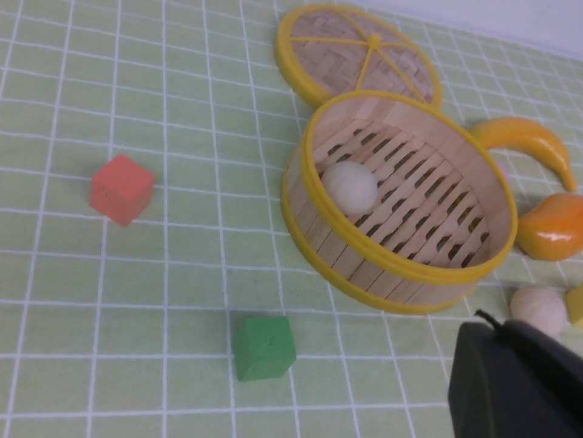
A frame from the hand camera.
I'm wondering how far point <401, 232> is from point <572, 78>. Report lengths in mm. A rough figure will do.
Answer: 600
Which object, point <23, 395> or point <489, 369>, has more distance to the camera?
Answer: point <23, 395>
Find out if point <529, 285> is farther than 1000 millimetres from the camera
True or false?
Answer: False
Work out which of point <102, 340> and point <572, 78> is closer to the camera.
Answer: point <102, 340>
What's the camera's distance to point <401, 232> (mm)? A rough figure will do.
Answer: 524
